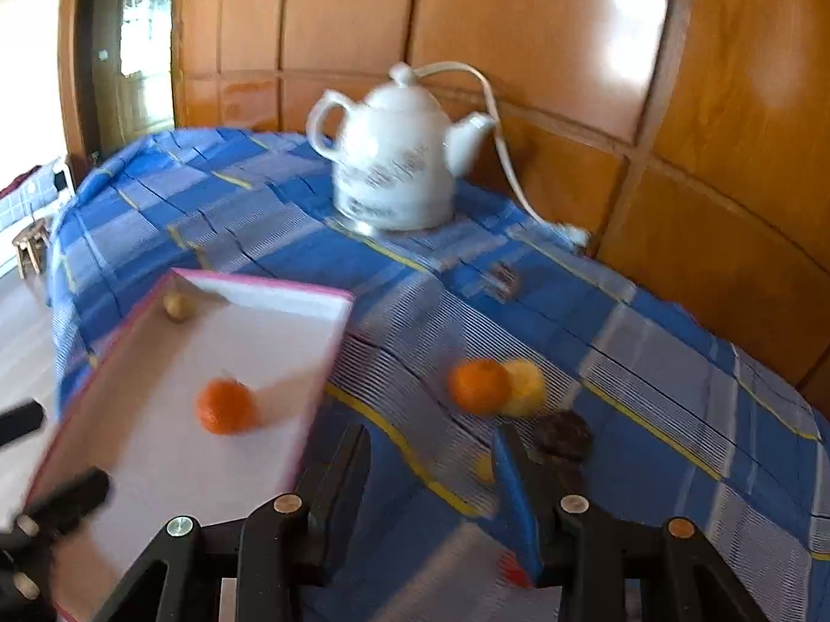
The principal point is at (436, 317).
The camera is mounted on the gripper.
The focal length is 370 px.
Where would the white kettle be in the camera's coordinate system (x forward, y left, z up)? Give x, y, z in inches.
=> (14.0, 1.3, 7.3)
